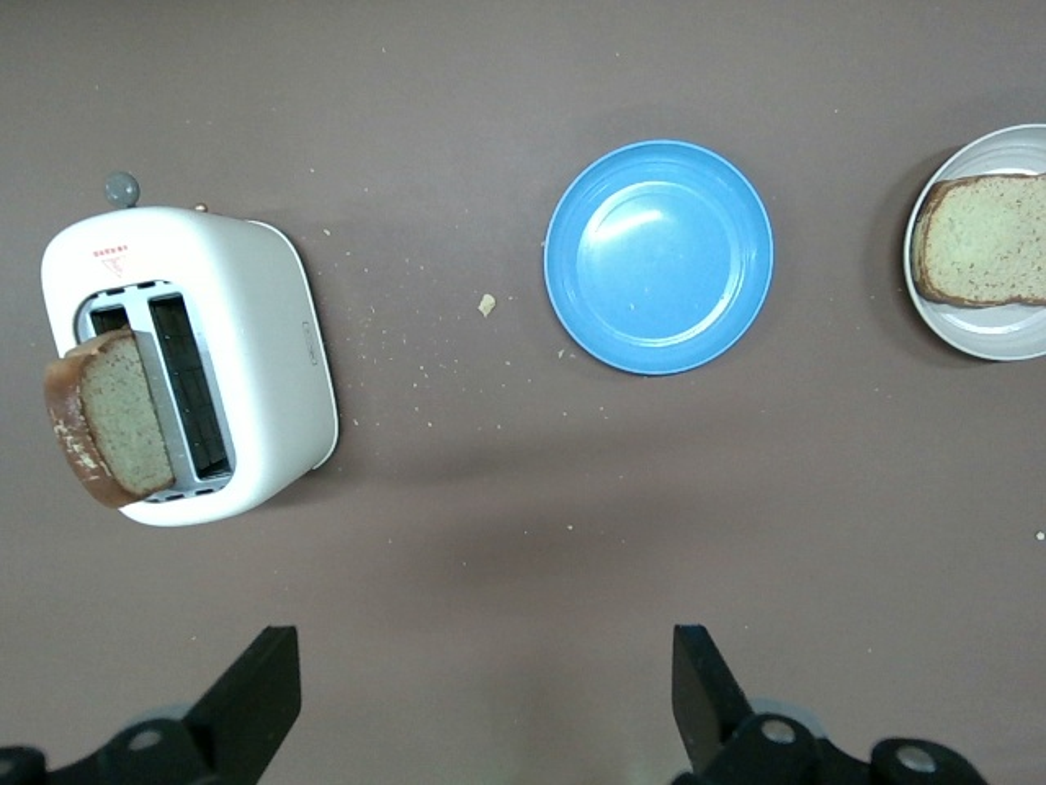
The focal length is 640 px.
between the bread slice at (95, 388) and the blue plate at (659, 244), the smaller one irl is the bread slice.
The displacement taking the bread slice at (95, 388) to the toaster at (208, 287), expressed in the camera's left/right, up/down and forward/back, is 4.8 cm right, 6.9 cm up and 4.2 cm forward.
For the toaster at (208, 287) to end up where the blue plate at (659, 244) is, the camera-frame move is 33.1 cm right, 6.2 cm up and 13.9 cm forward.
